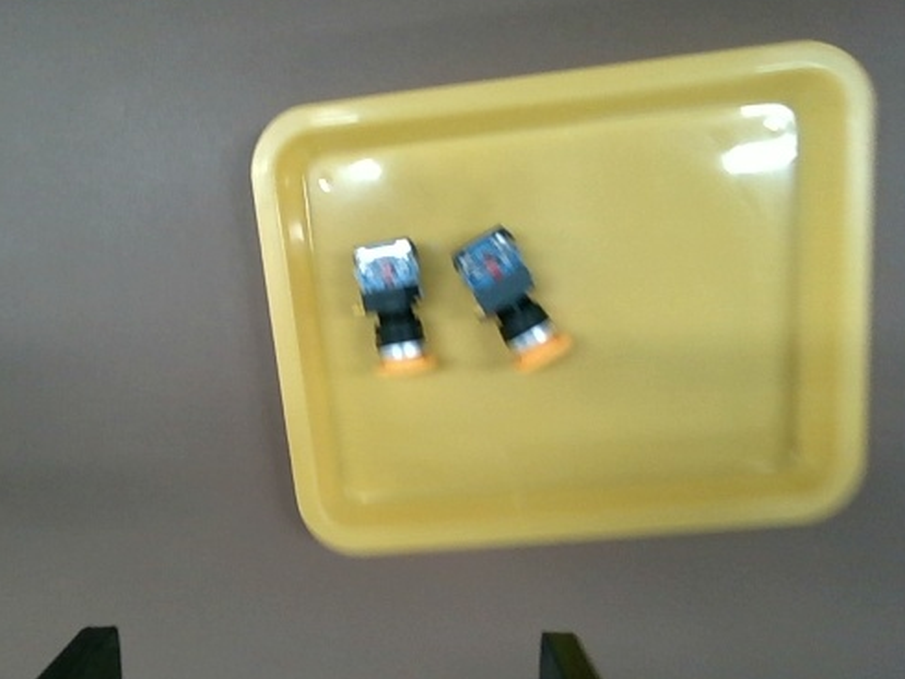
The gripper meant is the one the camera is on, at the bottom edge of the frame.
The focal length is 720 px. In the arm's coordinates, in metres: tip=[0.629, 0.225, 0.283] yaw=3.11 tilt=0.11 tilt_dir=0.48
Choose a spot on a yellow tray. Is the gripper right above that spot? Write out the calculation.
Yellow tray: pixel (684, 196)
Where the gripper would land: (408, 403)
Offset right in the picture: about 0.162 m
Offset up in the picture: about 0.124 m
Picture right, in the arm's axes = (cos(yaw), sin(yaw)) = (cos(3.11), sin(3.11)) = (-1.000, 0.032)
Picture up, in the arm's axes = (-sin(yaw), cos(yaw)) = (-0.032, -1.000)
Move = offset right * picture right + offset up * picture up = 0.162 * (-1.000, 0.032) + 0.124 * (-0.032, -1.000) = (-0.166, -0.119) m
Goal = tip + move = (0.629, 0.225) + (-0.166, -0.119) = (0.463, 0.106) m
Length of the move = sqrt((-0.166)^2 + (-0.119)^2) = 0.204 m
Lined up (within 0.02 m)? 0.204 >= 0.02, so no
